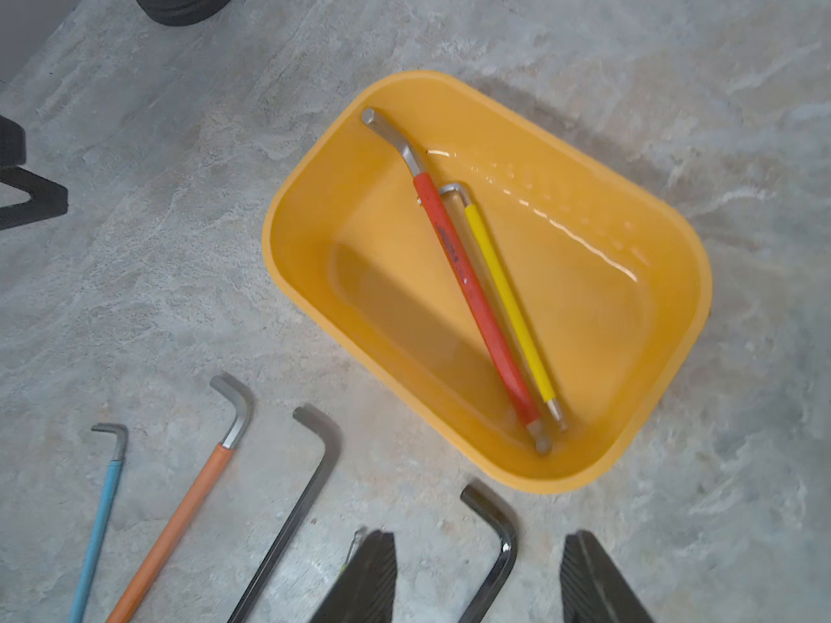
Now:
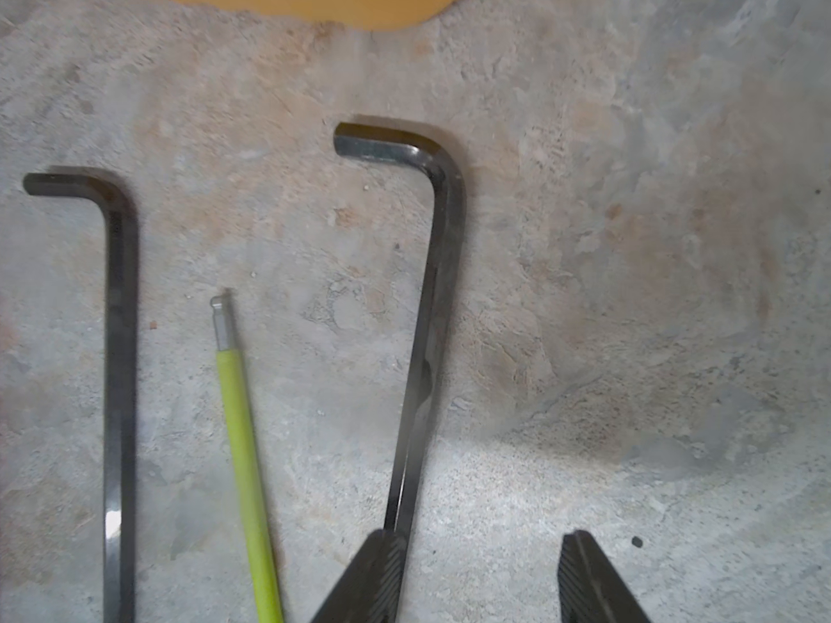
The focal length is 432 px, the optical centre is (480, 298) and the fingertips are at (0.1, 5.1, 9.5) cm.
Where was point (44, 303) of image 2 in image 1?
[262, 470]
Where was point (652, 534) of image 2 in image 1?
out of view
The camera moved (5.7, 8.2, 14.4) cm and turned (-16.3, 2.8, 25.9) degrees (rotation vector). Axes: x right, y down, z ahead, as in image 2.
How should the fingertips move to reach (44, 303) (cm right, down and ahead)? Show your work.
In image 1: (262, 470)
Lens distortion: small
Without the rotation = (262, 470) rotated by (16.3, -2.8, -25.9) degrees = (322, 419)
Parallax in x = 322 - 44 = 278 px
Pixels from centre = 322 - 480 = -158 px
Depth = (focal length * move right - pixels from centre * move ahead) / parallax = (432 * 5.7 - (-158) * 14.4) / 278 = (2462.4 - (-2275.2)) / 278 = 4737.6 / 278 = 17.0 cm
Right of the camera = (x - centre x) * depth / focal length = (44 - 480) * 17.0 / 432 = -17.2 cm
Down from the camera = (y - centre y) * depth / focal length = (303 - 298) * 17.0 / 432 = 0.2 cm
Offset = (right, down, depth) - fingertips = (-17.2, 0.2, 17.0) - (0.1, 5.1, 9.5) = (-17.3, -4.9, 7.5) cm
Would the fingertips close on that exact spot? no
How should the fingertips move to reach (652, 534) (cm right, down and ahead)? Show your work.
In image 1: out of view, so can't triangulate
Estimated depth ~ 14.8 cm
Right of the camera ~ 5.9 cm
Down from the camera ~ 7.5 cm
Offset = (right, down, depth) - fingertips = (5.9, 7.5, 14.8) - (0.1, 5.1, 9.5) = (5.8, 2.4, 5.3) cm
Would the fingertips close on that exact spot? no
